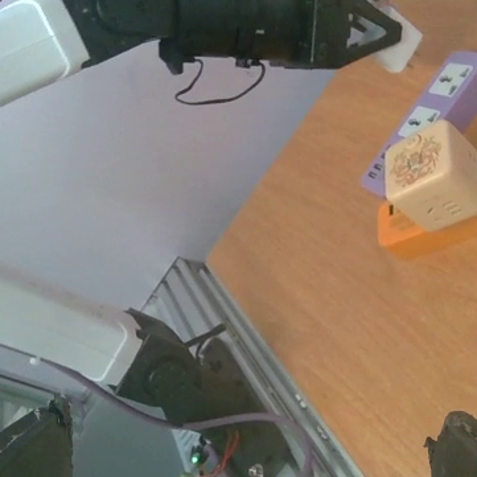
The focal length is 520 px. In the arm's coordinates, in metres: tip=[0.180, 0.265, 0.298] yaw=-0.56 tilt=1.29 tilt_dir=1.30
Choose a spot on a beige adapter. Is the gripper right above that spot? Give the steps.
Beige adapter: at (435, 172)
Going straight down, the gripper lands: right of the picture
Error right in the picture ≈ -0.013 m
Error up in the picture ≈ 0.246 m
Picture right, in the arm's axes = (cos(yaw), sin(yaw)) = (cos(-0.56), sin(-0.56)) = (0.847, -0.531)
Picture up, in the arm's axes = (-sin(yaw), cos(yaw)) = (0.531, 0.847)
Move = error right × picture right + error up × picture up = -0.013 × (0.847, -0.531) + 0.246 × (0.531, 0.847) = (0.120, 0.215) m
Target = tip + move = (0.180, 0.265) + (0.120, 0.215) = (0.300, 0.480) m
Length of the move = √(0.120² + 0.215²) = 0.246 m
Lined up (within 0.02 m)? 0.246 ≥ 0.02, so no
